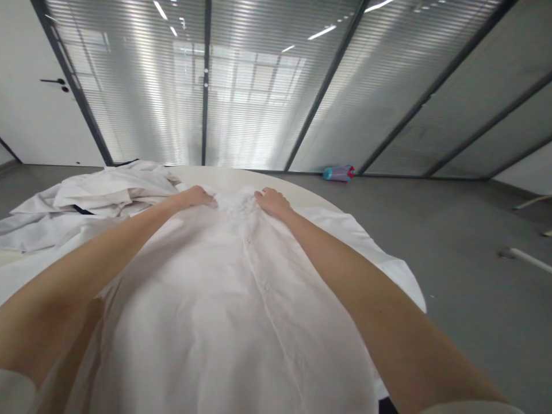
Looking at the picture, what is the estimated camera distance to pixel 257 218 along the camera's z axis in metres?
0.445

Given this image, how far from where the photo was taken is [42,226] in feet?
0.905

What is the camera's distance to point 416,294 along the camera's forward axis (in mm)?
425

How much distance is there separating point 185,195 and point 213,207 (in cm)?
9.8

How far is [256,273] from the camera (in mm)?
329

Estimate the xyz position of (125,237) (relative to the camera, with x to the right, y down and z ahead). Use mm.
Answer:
(-205, 56, 206)

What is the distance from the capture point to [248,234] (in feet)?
1.312

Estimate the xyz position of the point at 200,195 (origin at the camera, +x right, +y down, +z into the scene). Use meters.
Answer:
(-0.158, -0.033, 0.364)

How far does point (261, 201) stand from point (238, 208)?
62 millimetres

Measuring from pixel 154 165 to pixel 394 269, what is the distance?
0.669 metres

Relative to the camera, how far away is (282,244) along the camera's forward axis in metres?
0.401

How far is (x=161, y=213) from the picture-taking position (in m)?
0.265

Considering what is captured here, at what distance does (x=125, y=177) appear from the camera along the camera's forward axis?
1.145 feet

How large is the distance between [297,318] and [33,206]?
623 mm

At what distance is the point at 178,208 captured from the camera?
30.5cm

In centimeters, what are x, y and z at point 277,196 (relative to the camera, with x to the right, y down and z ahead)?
(0.2, -3.2, 44.9)
